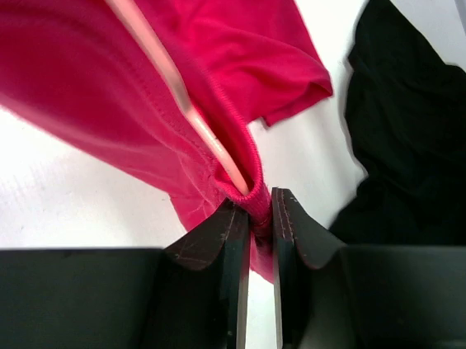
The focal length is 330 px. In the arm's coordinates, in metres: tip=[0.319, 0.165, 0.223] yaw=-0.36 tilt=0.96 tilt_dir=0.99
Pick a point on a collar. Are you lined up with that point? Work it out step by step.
Collar: at (262, 205)
Going straight down, the gripper lands at: (206, 181)
Offset right in the picture ≈ -0.011 m (measured parallel to the ground, though from here the point appears right of the landing spot)
Offset up in the picture ≈ 0.000 m
Picture right, in the arm's axes = (cos(yaw), sin(yaw)) = (cos(-0.36), sin(-0.36)) = (0.936, -0.352)
Picture up, in the arm's axes = (-sin(yaw), cos(yaw)) = (0.352, 0.936)
Move = offset right · picture right + offset up · picture up = -0.011 · (0.936, -0.352) + 0.000 · (0.352, 0.936) = (-0.010, 0.004) m
Goal = tip + move = (0.319, 0.165) + (-0.010, 0.004) = (0.309, 0.169) m
Distance to move = √((-0.010)² + 0.004²) = 0.011 m
Lined up (within 0.02 m)? 0.011 < 0.02, so yes
